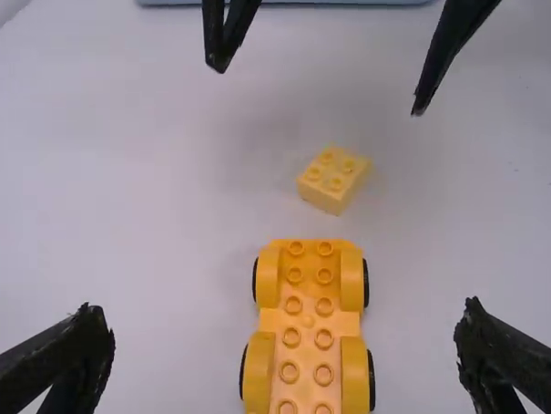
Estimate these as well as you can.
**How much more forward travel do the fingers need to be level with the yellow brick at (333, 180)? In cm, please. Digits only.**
13.8

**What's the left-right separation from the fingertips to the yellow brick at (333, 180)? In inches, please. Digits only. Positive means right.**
1.4

